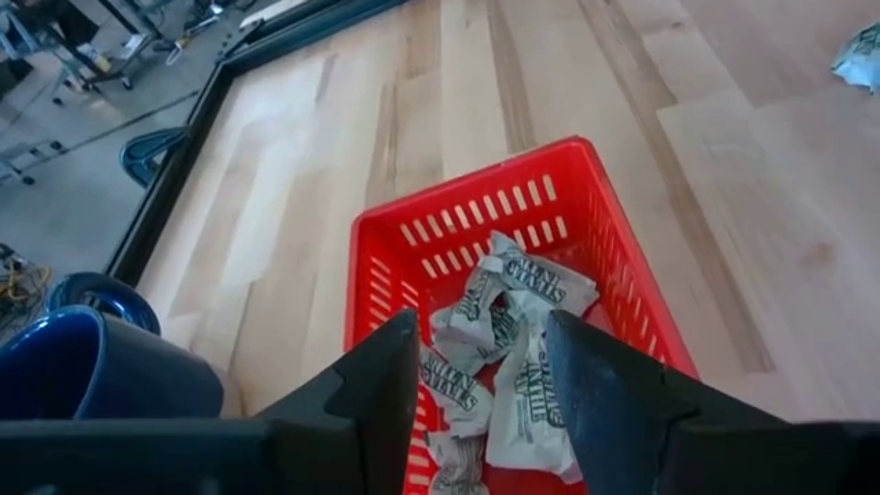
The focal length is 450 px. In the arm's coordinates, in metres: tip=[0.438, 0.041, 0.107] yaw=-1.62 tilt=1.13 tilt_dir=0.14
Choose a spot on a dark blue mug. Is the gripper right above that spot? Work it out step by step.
Dark blue mug: pixel (129, 384)
Where the gripper would land: (550, 433)
Error right in the image ≈ -0.162 m
Error up in the image ≈ 0.024 m
Image right, in the arm's axes = (cos(yaw), sin(yaw)) = (cos(-1.62), sin(-1.62)) = (-0.049, -0.999)
Image up, in the arm's axes = (-sin(yaw), cos(yaw)) = (0.999, -0.049)
Move = error right · image right + error up · image up = -0.162 · (-0.049, -0.999) + 0.024 · (0.999, -0.049) = (0.032, 0.161) m
Goal = tip + move = (0.438, 0.041) + (0.032, 0.161) = (0.470, 0.202) m
Length of the move = √(0.032² + 0.161²) = 0.164 m
Lined up (within 0.02 m)? 0.164 ≥ 0.02, so no
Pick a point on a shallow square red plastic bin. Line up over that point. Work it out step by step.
Shallow square red plastic bin: pixel (542, 198)
Where the gripper would land: (550, 433)
Error right in the image ≈ 0.017 m
Error up in the image ≈ 0.095 m
Image right, in the arm's axes = (cos(yaw), sin(yaw)) = (cos(-1.62), sin(-1.62)) = (-0.049, -0.999)
Image up, in the arm's axes = (-sin(yaw), cos(yaw)) = (0.999, -0.049)
Move = error right · image right + error up · image up = 0.017 · (-0.049, -0.999) + 0.095 · (0.999, -0.049) = (0.094, -0.022) m
Goal = tip + move = (0.438, 0.041) + (0.094, -0.022) = (0.532, 0.019) m
Length of the move = √(0.094² + (-0.022)²) = 0.097 m
Lined up to begin with (within 0.02 m)? 0.097 ≥ 0.02, so no
